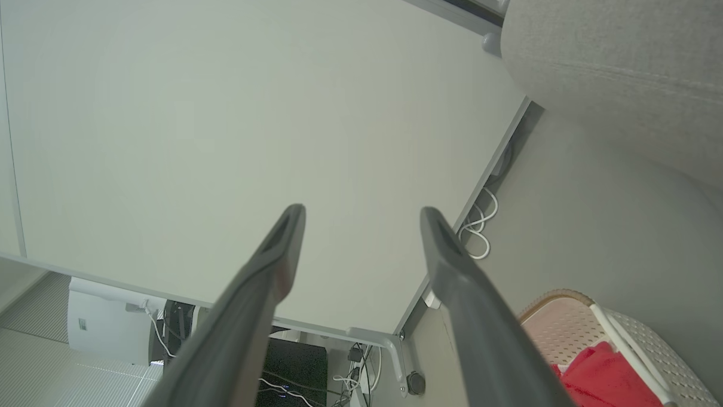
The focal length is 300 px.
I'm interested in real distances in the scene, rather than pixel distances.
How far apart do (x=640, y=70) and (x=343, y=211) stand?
2.250 ft

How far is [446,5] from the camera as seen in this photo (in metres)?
0.607

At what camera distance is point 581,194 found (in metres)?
0.579

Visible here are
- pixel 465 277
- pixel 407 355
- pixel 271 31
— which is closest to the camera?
pixel 465 277

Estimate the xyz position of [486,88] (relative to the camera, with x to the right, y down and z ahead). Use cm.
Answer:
(29.7, -27.6, 68.8)

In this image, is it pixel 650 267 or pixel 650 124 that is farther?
pixel 650 267

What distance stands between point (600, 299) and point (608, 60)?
1.495 ft

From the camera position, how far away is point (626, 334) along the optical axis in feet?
1.020

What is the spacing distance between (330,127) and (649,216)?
24.95 inches

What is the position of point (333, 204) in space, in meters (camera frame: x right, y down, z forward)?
(-0.077, 0.003, 0.806)

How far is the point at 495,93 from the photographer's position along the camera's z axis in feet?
2.278

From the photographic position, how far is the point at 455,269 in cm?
7.6

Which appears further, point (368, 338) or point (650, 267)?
point (368, 338)

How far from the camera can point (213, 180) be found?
0.750 m

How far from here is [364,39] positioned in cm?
62.4

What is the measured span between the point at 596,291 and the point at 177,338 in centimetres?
123.7

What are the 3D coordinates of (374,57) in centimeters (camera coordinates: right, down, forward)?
(2.9, -32.4, 64.3)

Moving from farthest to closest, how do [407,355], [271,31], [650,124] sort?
[407,355] > [271,31] > [650,124]

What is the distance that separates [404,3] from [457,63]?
17.2cm

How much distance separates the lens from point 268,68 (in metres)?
0.639

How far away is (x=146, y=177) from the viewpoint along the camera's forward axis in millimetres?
735

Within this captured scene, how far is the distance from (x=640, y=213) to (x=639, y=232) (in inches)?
1.33

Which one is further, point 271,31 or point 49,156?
point 49,156
